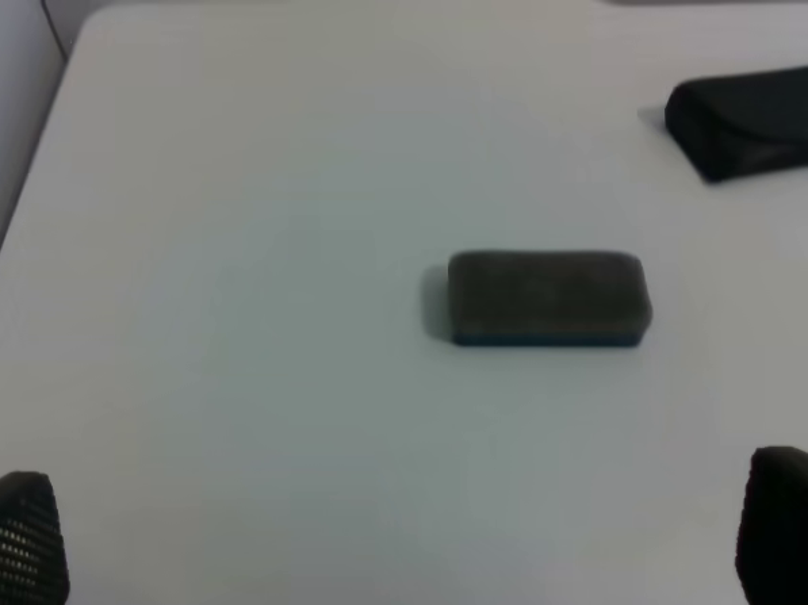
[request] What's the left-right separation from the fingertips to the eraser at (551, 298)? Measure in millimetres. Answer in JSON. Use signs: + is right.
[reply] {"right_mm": 97}
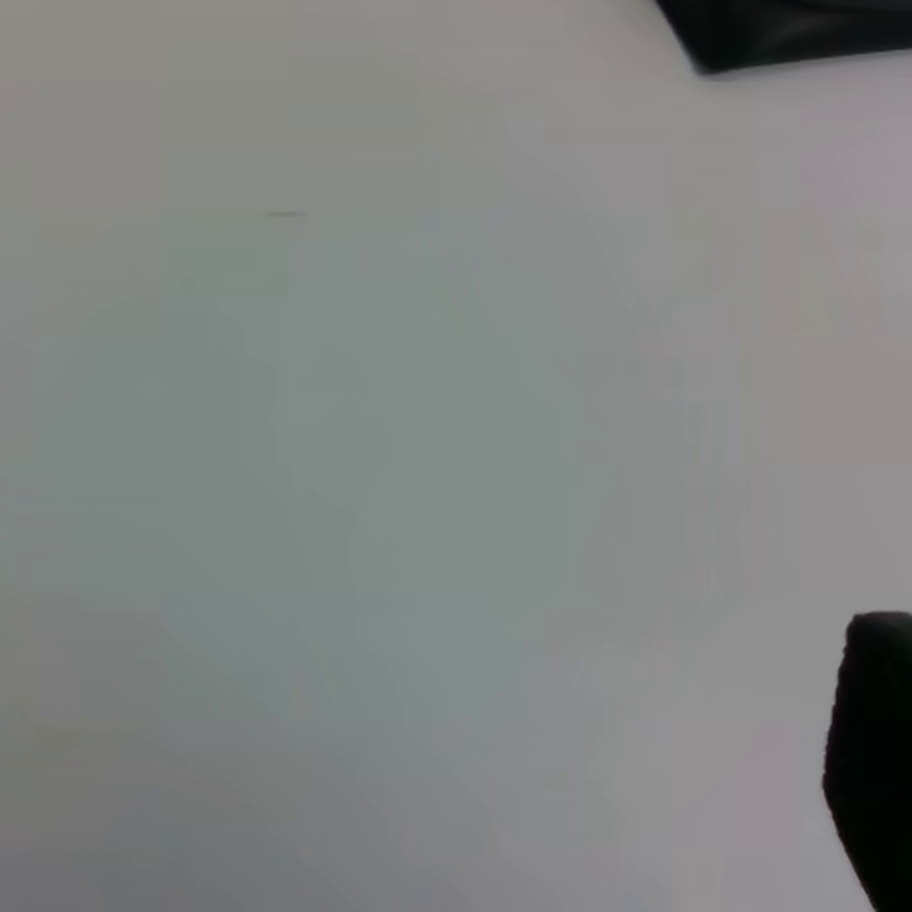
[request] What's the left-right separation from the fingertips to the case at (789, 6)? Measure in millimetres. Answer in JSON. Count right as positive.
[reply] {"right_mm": 188}
